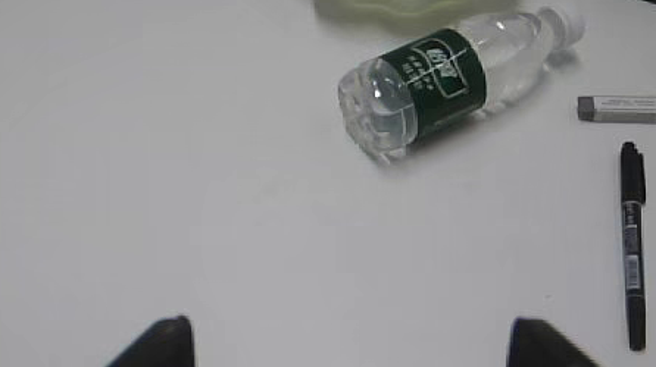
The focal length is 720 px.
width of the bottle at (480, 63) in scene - 5.6 centimetres.
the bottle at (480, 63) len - 18.2 centimetres.
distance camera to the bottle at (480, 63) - 44.8 centimetres.
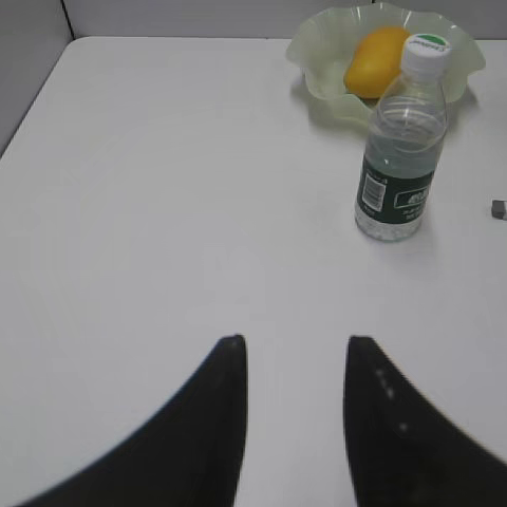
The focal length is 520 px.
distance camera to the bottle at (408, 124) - 37.2 centimetres.
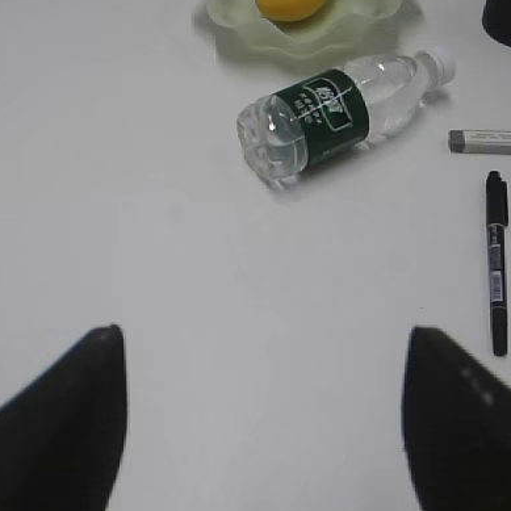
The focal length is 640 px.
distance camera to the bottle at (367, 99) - 45.2 centimetres.
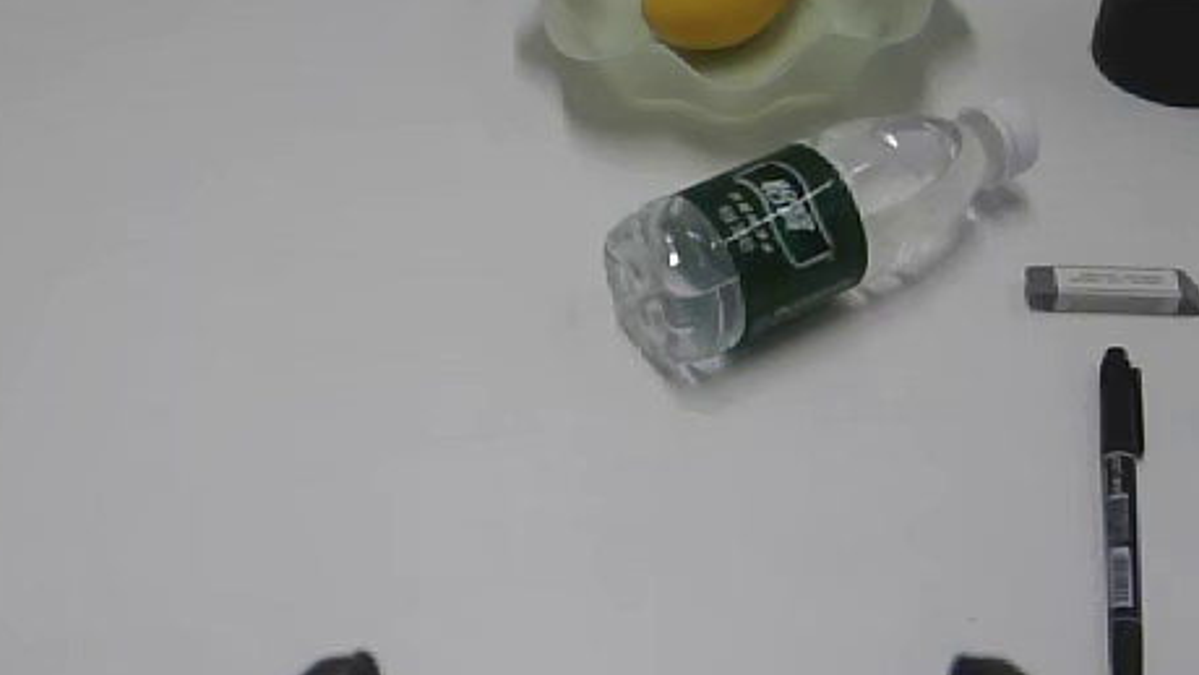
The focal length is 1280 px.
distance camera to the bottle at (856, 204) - 44.9 centimetres.
